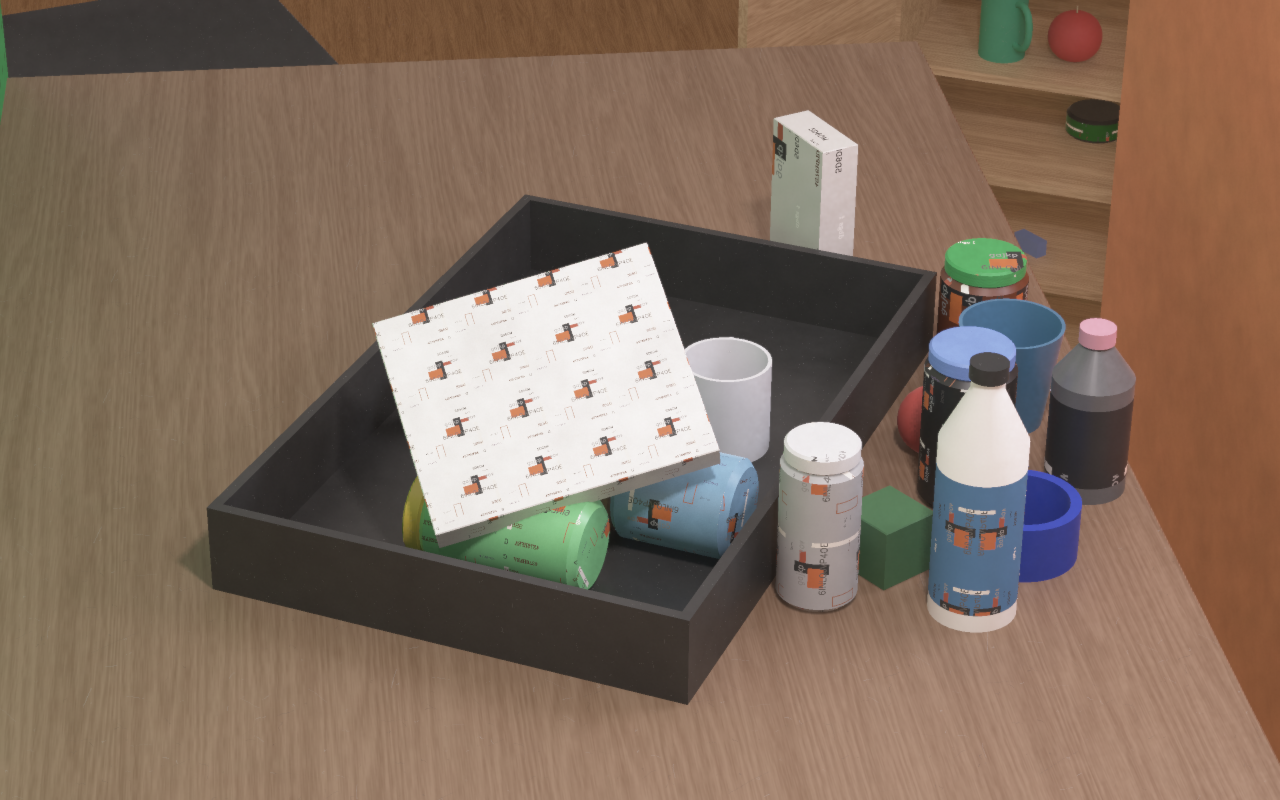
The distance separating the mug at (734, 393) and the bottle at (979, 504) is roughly 0.30 meters.
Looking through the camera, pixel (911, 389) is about 2.68 meters away.
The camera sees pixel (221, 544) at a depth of 2.37 meters.
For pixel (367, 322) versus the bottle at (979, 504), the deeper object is pixel (367, 322).
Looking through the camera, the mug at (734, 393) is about 2.52 meters away.
